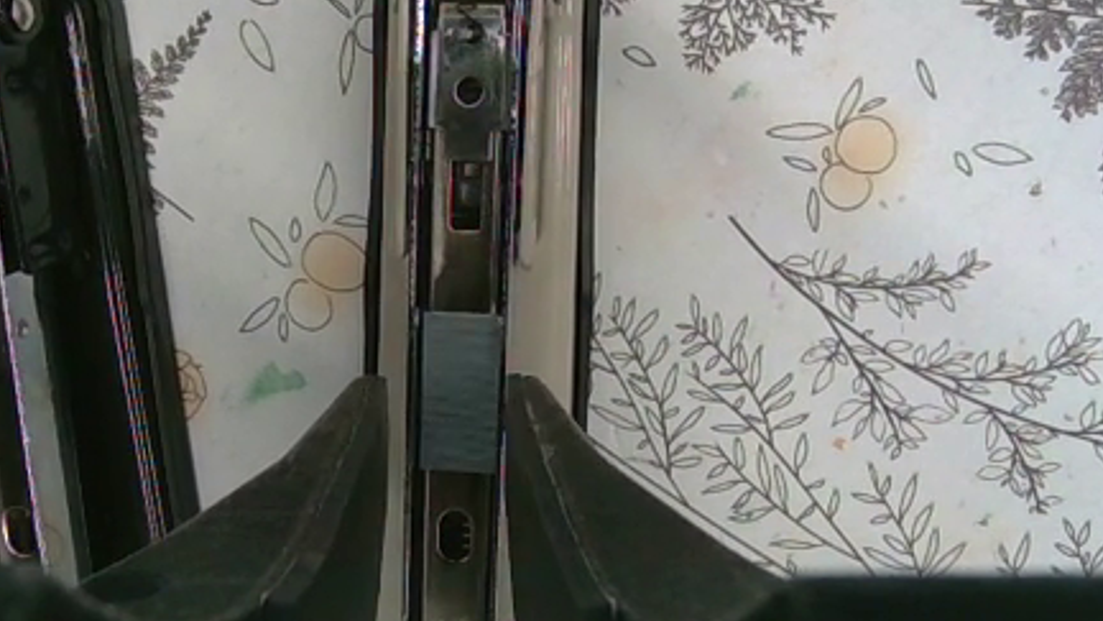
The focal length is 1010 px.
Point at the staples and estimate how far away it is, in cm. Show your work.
Pixel: (460, 394)
Opposite edges: (456, 470), (462, 312)
Size in pixels = √((462 − 456)² + (470 − 312)²) = 158 px
Real size ≈ 2.5 cm
Depth = focal length × real size ÷ size in pixels = 1010 × 2.5 ÷ 158 = 16.0 cm
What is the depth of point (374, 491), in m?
0.129
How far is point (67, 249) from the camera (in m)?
0.172
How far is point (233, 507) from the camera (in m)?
0.094
